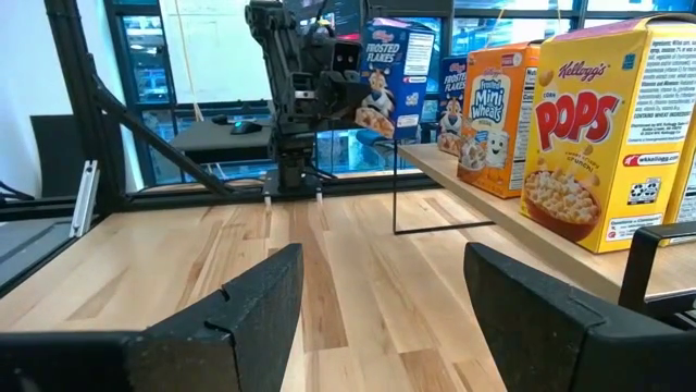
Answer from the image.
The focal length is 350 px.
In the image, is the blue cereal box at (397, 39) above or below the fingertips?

Above.

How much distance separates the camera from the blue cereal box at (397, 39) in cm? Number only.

38.5

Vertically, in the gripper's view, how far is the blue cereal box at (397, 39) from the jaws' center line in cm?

8.2 up

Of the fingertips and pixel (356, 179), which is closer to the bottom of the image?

The fingertips.

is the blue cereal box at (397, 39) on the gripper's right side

Yes.

